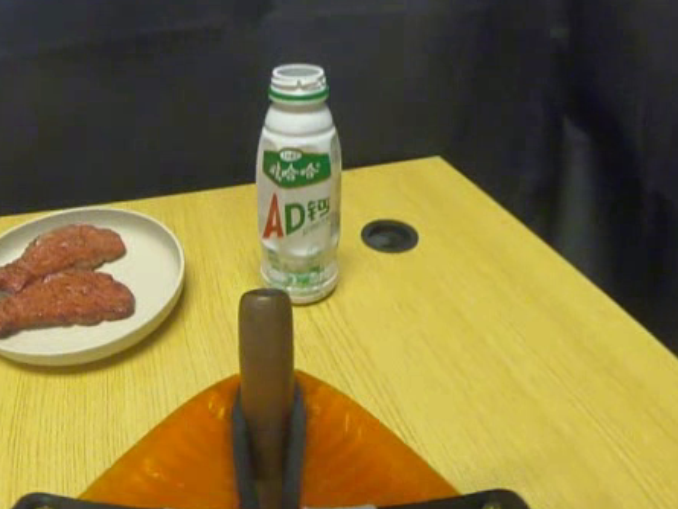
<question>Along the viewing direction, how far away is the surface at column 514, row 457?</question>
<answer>~10.1 in</answer>
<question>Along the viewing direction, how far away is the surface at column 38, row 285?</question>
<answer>~14.0 in</answer>
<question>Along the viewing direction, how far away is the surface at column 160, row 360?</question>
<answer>~12.8 in</answer>
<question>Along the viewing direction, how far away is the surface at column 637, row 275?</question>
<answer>~27.3 in</answer>
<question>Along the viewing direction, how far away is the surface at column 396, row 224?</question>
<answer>~19.7 in</answer>
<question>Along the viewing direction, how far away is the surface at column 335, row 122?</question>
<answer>~23.7 in</answer>
